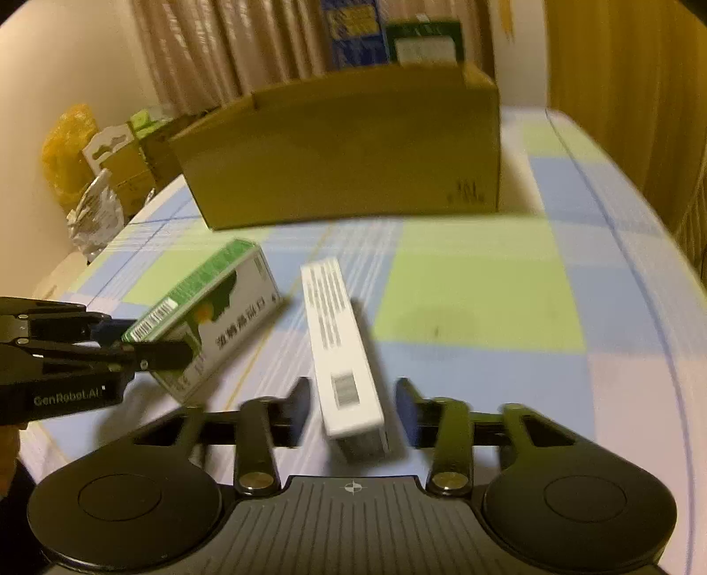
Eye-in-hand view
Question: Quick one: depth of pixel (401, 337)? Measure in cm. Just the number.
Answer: 21.7

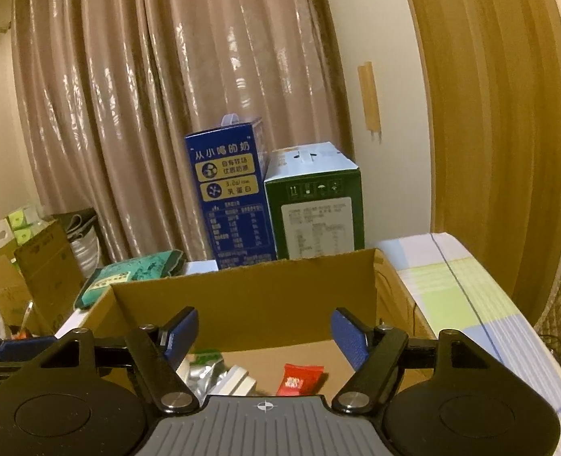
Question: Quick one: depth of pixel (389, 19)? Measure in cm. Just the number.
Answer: 53.4

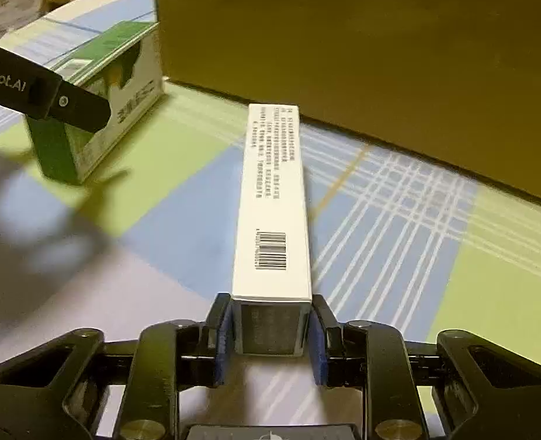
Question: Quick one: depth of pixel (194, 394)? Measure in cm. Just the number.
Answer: 15.0

